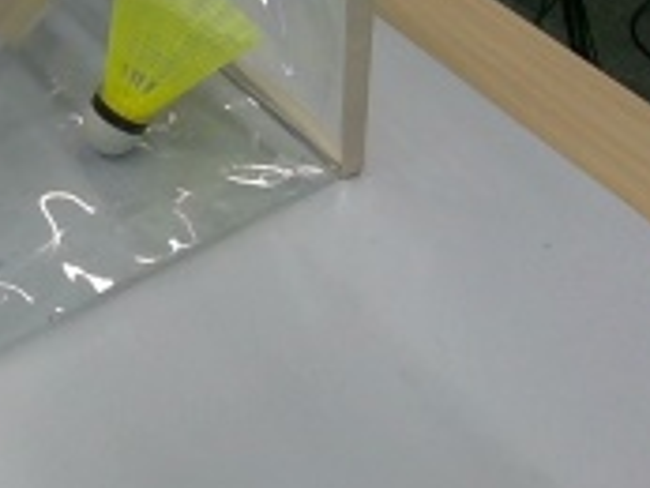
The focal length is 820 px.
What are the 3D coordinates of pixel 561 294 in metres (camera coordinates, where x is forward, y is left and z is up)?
(0.338, -0.093, -0.020)

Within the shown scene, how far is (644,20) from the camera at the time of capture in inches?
66.51

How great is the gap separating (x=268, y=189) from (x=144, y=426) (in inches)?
4.77

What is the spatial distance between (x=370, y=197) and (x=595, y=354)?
11.0 cm

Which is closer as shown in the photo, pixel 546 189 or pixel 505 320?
pixel 505 320

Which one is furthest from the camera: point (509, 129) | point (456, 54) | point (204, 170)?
point (456, 54)

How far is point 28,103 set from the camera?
1.191 ft

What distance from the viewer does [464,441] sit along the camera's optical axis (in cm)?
29.0

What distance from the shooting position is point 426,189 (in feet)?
1.199

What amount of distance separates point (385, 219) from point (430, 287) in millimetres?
38

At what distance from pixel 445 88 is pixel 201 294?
0.176 m

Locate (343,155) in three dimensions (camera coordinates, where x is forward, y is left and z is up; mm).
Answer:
(356, -7, 38)

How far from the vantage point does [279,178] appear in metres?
0.356

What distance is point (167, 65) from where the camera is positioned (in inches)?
12.71

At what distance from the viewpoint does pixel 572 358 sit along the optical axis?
32.0 centimetres

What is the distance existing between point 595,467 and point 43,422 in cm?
19.0

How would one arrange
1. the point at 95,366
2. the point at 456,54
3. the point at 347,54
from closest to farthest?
the point at 95,366 < the point at 347,54 < the point at 456,54

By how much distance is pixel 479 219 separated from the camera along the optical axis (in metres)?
0.359

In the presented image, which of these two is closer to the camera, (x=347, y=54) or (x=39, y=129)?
(x=347, y=54)

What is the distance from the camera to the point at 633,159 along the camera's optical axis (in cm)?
42.8

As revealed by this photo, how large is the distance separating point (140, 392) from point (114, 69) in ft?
0.435

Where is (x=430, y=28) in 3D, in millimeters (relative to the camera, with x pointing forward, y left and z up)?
(479, -59, 125)

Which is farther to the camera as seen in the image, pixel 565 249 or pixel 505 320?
pixel 565 249
